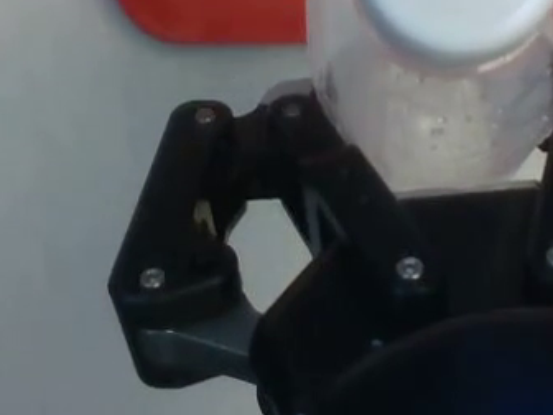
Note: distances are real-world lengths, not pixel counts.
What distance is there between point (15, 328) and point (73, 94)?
12.2 centimetres

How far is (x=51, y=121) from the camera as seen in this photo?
44.9 centimetres

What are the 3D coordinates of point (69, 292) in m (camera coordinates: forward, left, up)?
(0.481, 0.098, -0.040)

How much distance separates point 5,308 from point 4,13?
0.466ft

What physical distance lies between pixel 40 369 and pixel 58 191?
9.5cm

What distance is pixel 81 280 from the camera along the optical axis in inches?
18.85

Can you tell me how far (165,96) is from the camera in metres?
0.44

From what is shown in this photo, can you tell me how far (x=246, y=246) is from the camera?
0.47 metres

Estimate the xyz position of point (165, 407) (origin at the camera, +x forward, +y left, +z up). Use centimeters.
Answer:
(50.5, 5.5, -10.0)

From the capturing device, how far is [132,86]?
0.44 metres

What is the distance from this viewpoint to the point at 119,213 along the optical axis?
1.527 ft

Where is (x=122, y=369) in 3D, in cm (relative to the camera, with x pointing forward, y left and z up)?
(49.7, 7.5, -7.9)

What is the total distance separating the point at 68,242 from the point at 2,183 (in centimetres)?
4.0

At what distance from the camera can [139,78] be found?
44.1cm

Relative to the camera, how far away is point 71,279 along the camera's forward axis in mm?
479

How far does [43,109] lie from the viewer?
44.7 cm
